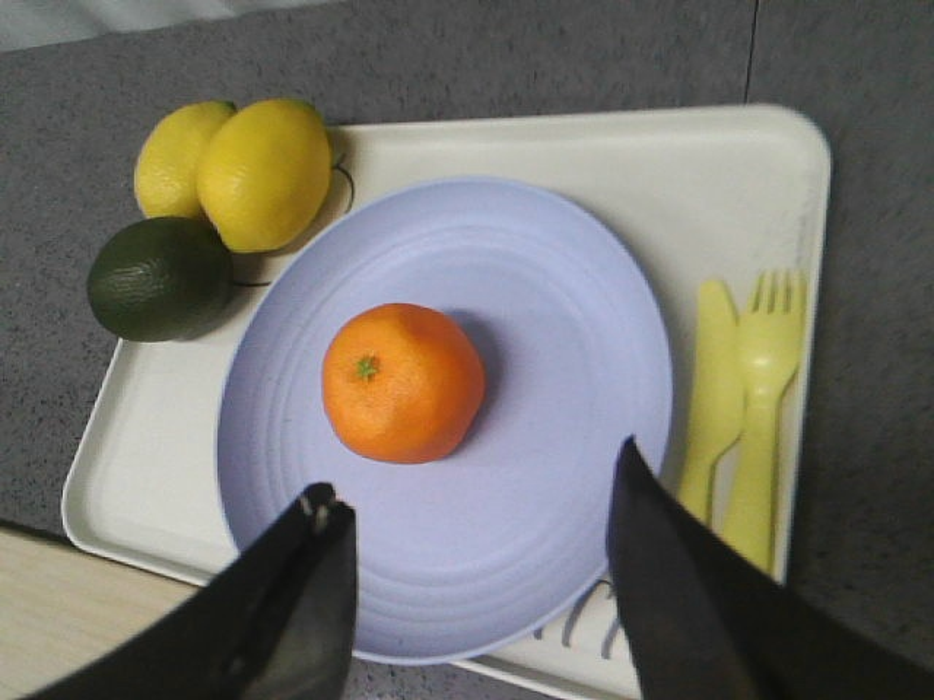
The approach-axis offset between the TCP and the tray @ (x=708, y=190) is 245mm.
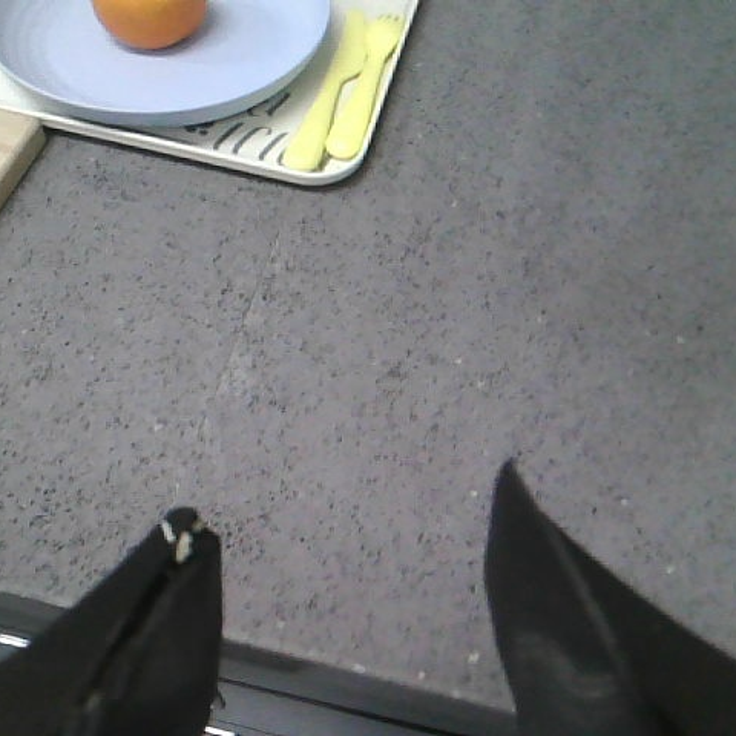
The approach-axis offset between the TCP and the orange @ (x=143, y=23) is 417mm.
